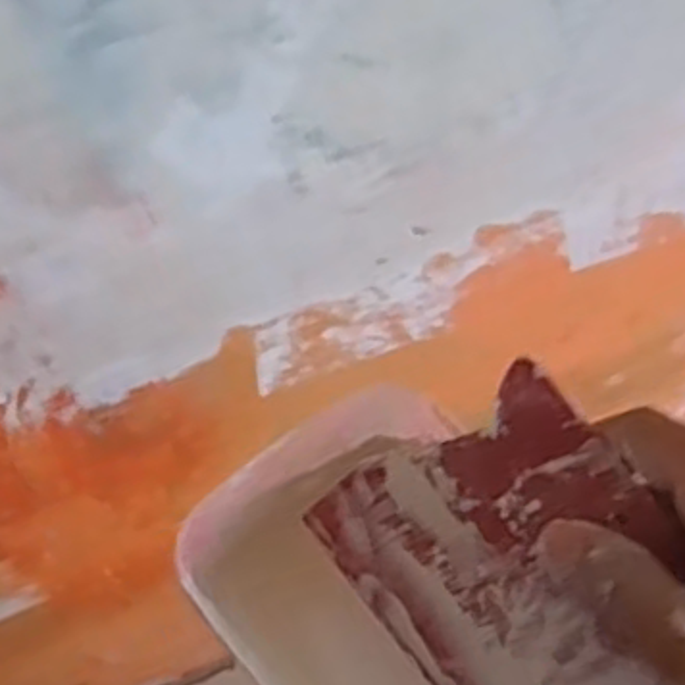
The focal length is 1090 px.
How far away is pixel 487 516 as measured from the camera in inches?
13.02

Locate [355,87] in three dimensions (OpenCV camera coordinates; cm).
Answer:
(0.8, -12.4, 56.6)

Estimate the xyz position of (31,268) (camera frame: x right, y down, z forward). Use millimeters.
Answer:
(-158, -36, 586)

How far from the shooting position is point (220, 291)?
0.67 m

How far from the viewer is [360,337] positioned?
786 mm

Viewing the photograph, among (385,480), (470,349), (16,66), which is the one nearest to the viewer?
(385,480)

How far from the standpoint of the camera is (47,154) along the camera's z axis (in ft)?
1.71

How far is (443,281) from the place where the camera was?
765 mm

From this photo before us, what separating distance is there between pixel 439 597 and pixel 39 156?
11.40 inches

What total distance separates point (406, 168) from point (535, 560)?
13.85 inches

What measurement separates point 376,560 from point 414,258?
15.53 inches

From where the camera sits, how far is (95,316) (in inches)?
25.15

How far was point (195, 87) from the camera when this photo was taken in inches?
20.75

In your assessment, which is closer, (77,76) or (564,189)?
(77,76)

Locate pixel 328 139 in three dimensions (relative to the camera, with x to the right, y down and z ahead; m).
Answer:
(-0.006, -0.103, 0.590)

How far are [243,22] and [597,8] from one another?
19.9 cm

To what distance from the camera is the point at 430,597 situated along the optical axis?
0.35 m

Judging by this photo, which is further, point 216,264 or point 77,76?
point 216,264

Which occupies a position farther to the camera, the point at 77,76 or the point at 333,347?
the point at 333,347

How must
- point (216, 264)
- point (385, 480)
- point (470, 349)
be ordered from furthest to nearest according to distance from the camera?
point (470, 349) > point (216, 264) > point (385, 480)

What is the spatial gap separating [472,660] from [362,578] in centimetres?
4.6

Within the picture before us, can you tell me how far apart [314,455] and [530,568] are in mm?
98

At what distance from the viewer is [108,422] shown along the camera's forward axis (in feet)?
2.46
